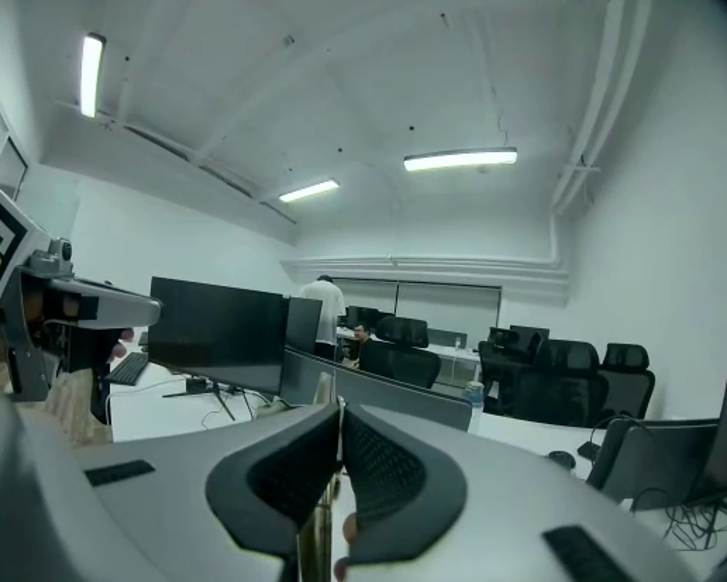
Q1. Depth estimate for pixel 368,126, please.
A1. Roughly 231 centimetres.

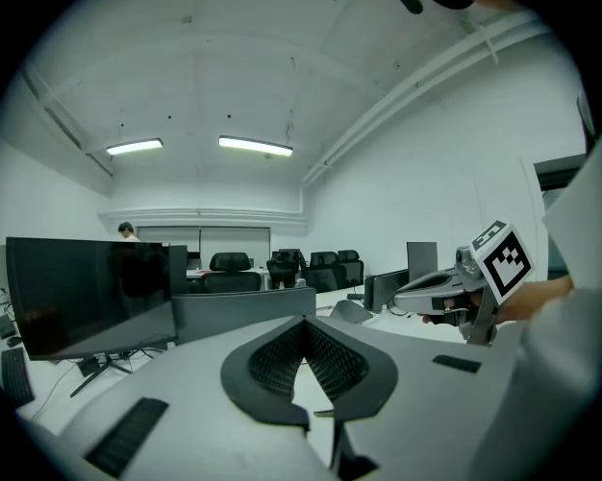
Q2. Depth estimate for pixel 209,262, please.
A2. Roughly 320 centimetres.

